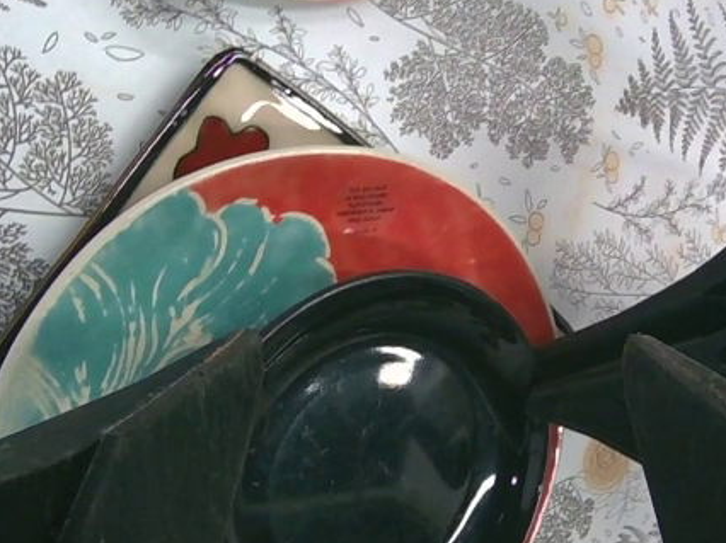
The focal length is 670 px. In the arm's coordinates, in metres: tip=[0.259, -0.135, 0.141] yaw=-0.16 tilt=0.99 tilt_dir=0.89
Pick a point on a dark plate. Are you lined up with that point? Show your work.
Dark plate: at (386, 509)
Where the gripper would land if it went straight down: (302, 312)
Gap right in the picture ~ 0.038 m
Gap up in the picture ~ -0.077 m
Picture right, in the arm's axes = (cos(yaw), sin(yaw)) = (cos(-0.16), sin(-0.16)) = (0.987, -0.159)
Picture up, in the arm's axes = (-sin(yaw), cos(yaw)) = (0.159, 0.987)
Move = gap right * picture right + gap up * picture up = 0.038 * (0.987, -0.159) + (-0.077) * (0.159, 0.987) = (0.025, -0.082) m
Target = tip + move = (0.259, -0.135) + (0.025, -0.082) = (0.284, -0.217) m
Length of the move = sqrt(0.025**2 + (-0.082)**2) = 0.086 m
Lined up (within 0.02 m)? 0.086 >= 0.02, so no
